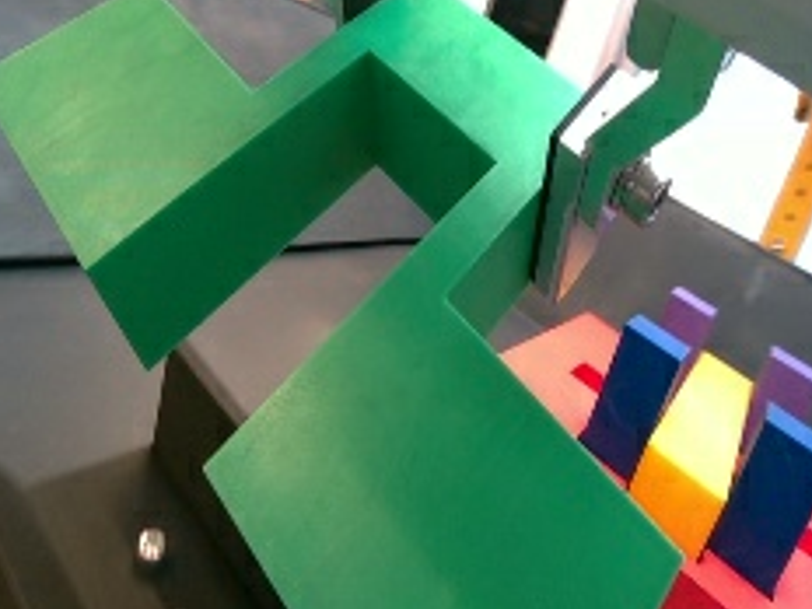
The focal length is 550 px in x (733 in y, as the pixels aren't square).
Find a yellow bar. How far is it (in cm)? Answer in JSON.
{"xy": [684, 474], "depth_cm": 25.0}
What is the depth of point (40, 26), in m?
0.354
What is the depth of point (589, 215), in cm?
10.7
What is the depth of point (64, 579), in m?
0.187
